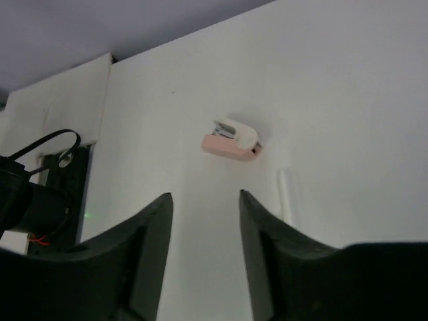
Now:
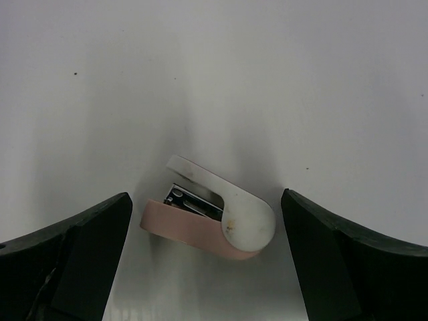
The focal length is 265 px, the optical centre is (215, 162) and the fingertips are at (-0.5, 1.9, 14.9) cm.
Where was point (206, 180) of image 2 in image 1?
[229, 122]
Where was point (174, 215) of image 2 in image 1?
[215, 138]
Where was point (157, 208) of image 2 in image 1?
[208, 137]
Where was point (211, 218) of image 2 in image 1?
[230, 138]
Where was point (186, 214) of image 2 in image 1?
[220, 137]
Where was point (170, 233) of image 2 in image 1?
[213, 146]
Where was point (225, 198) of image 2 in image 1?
[236, 128]
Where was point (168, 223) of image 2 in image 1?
[212, 142]
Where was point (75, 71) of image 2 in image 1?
[173, 90]
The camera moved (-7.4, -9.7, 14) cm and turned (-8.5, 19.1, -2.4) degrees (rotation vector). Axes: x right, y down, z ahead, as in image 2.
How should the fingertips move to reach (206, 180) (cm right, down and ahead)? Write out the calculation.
In image 1: (229, 122)
Lens distortion: small
Without the rotation = (229, 122) rotated by (8.5, -19.1, 2.4) degrees = (140, 77)
Shift in y = 77 − 180 = -103 px
Pixels from centre = 77 − 162 = -85 px
Depth = (focal length × move down − pixels from centre × move ahead) ÷ shift = (265 × (-9.7) − (-85) × 14) ÷ (-103) = (-2570.5 − (-1190)) ÷ (-103) = -1380.5 ÷ (-103) = 13.4 cm
Right of the camera = (x − centre x) × depth ÷ focal length = (206 − 215) × 13.4 ÷ 265 = -0.5 cm
Down from the camera = (y − centre y) × depth ÷ focal length = (180 − 162) × 13.4 ÷ 265 = 0.9 cm
From the fingertips = (right, down, depth) − fingertips = (-0.5, 0.9, 13.4) − (-0.5, 1.9, 14.9) = (0.0, -1.0, -1.5) cm
Between the fingers? no
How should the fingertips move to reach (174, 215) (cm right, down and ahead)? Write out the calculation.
In image 1: (215, 138)
Lens distortion: small
Without the rotation = (215, 138) rotated by (8.5, -19.1, 2.4) degrees = (124, 93)
Shift in y = 93 − 215 = -122 px
Pixels from centre = 93 − 162 = -69 px
Depth = (focal length × move down − pixels from centre × move ahead) ÷ shift = (265 × (-9.7) − (-69) × 14) ÷ (-122) = (-2570.5 − (-966)) ÷ (-122) = -1604.5 ÷ (-122) = 13.2 cm
Right of the camera = (x − centre x) × depth ÷ focal length = (174 − 215) × 13.2 ÷ 265 = -2.0 cm
Down from the camera = (y − centre y) × depth ÷ focal length = (215 − 162) × 13.2 ÷ 265 = 2.6 cm
From the fingertips = (right, down, depth) − fingertips = (-2.0, 2.6, 13.2) − (-0.5, 1.9, 14.9) = (-1.5, 0.7, -1.7) cm
Between the fingers? yes
